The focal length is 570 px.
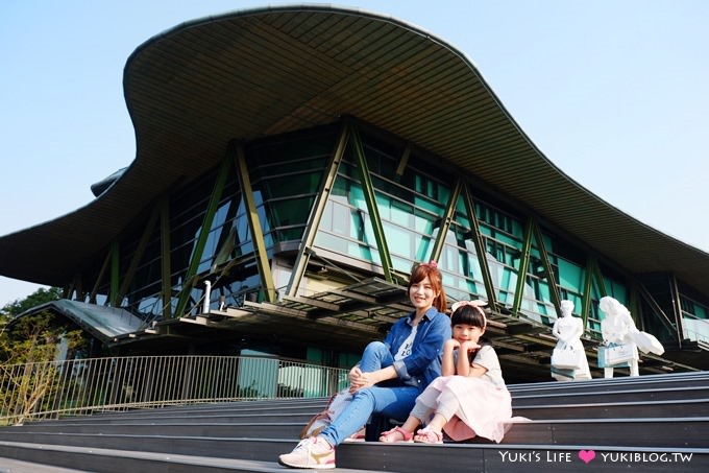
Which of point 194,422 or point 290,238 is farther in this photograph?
point 290,238

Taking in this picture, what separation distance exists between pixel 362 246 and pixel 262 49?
6.86 meters

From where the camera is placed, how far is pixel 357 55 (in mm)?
14570

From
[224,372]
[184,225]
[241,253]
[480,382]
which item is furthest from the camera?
[184,225]

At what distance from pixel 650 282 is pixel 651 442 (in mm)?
30579

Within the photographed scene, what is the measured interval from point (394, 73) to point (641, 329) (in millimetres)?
21505

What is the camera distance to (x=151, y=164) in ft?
67.1

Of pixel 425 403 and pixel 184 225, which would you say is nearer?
pixel 425 403

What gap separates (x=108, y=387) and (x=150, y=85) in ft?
26.7

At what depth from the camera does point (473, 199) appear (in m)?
22.4

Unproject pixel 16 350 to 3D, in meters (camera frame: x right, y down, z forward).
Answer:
(-10.53, 3.54, 17.69)

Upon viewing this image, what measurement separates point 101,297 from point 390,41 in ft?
69.0

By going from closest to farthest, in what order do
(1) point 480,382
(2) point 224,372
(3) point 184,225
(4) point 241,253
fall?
(1) point 480,382 → (2) point 224,372 → (4) point 241,253 → (3) point 184,225

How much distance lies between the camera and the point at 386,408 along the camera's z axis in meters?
3.87

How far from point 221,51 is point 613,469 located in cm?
1377

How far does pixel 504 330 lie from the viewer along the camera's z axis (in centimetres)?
1723

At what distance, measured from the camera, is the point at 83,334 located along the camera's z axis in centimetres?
2439

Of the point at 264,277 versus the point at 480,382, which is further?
the point at 264,277

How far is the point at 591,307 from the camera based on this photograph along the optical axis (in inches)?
1075

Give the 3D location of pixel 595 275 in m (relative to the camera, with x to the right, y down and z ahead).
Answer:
(11.74, 1.88, 27.64)

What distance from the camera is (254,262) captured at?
17.9 meters

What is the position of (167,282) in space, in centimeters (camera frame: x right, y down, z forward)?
(-720, 176, 2186)

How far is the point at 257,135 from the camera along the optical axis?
61.3 ft
